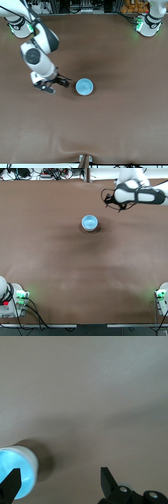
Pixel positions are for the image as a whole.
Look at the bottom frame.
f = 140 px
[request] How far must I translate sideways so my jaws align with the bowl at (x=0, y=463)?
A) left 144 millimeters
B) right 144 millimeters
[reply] A) left 144 millimeters
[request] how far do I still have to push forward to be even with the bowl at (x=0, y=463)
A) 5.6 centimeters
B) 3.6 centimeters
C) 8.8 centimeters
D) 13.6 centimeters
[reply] D) 13.6 centimeters
